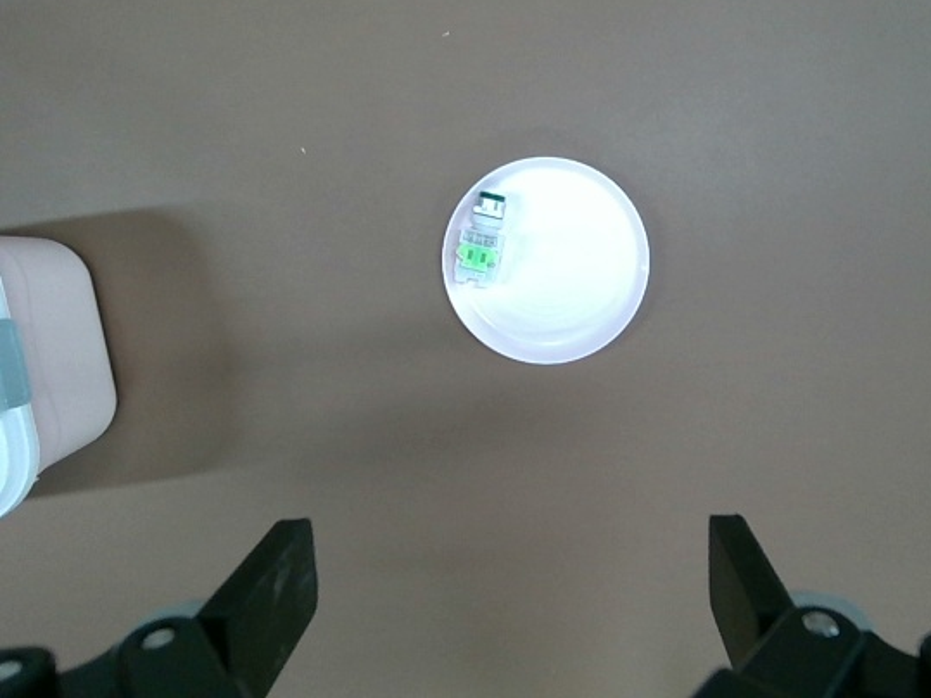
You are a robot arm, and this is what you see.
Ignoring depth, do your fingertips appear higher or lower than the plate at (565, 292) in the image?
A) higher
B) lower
B
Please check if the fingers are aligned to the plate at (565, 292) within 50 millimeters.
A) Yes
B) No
A
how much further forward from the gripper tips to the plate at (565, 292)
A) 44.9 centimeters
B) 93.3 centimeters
A
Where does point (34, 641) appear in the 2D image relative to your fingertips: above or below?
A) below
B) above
A
